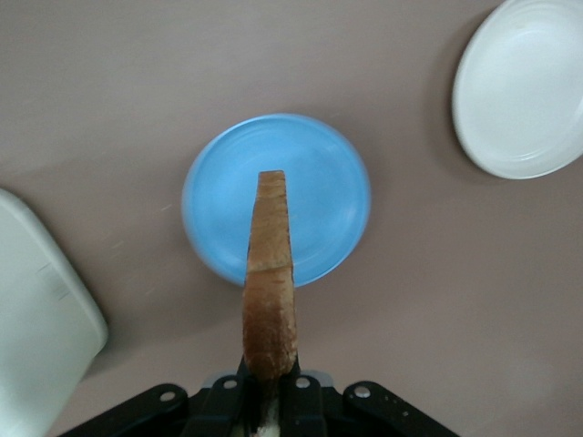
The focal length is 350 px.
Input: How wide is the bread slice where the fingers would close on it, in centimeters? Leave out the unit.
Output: 1.6
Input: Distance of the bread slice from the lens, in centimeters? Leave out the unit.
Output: 11.6
